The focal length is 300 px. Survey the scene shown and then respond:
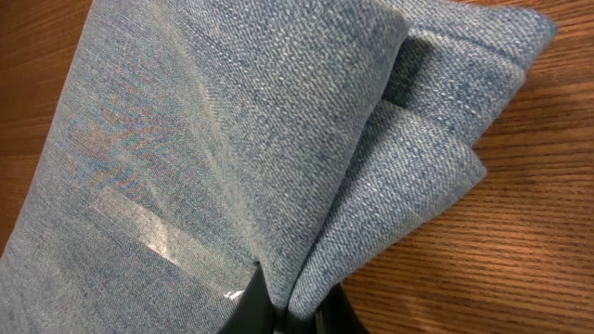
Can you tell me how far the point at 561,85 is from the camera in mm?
98

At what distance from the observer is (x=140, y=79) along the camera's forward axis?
17.1cm

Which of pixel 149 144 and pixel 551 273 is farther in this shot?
pixel 149 144

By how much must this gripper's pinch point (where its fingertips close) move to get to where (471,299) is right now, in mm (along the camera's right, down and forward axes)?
(62, 13, 10)

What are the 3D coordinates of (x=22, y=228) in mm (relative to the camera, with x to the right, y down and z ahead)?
(-208, 46, 225)

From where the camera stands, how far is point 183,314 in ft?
0.51

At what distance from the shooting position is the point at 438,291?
0.360 ft

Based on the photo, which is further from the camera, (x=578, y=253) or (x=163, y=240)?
(x=163, y=240)

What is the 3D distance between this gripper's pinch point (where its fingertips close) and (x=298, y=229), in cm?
2.4

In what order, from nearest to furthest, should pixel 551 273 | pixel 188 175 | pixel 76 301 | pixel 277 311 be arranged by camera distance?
pixel 277 311 < pixel 551 273 < pixel 188 175 < pixel 76 301

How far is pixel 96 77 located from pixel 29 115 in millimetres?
92

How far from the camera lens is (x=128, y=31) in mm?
179

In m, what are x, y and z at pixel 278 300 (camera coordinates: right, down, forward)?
(-0.005, 0.034, 0.076)

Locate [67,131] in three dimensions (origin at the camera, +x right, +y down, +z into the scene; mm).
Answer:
(-158, -25, 204)

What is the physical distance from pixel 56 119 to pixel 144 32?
0.10 m

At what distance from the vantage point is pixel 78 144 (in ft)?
0.65

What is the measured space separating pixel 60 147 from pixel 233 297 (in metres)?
0.17

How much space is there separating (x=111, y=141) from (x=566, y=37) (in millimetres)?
220

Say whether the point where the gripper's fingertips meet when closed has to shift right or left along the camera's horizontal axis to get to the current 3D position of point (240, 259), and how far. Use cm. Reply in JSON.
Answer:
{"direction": "left", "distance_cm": 2.6}

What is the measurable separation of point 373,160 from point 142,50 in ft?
0.52

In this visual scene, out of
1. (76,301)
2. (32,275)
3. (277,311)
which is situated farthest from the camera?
(32,275)

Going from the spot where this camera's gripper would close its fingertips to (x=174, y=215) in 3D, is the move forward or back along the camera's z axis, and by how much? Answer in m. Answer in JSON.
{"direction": "forward", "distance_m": 0.064}

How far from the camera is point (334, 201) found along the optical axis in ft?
0.27

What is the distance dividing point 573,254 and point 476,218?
2.8 centimetres

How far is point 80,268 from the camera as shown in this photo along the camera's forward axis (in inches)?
7.65

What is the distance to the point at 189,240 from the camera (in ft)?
0.51

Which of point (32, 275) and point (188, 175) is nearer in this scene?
point (188, 175)
